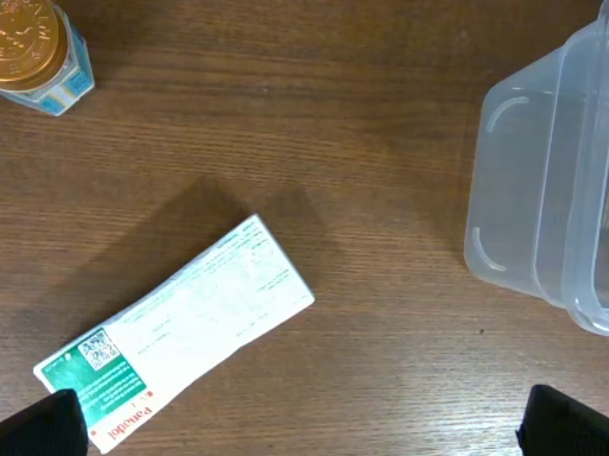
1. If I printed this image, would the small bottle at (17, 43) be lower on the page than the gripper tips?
No.
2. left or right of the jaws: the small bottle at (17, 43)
Left.
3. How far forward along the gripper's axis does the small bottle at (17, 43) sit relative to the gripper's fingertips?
4.3 inches.
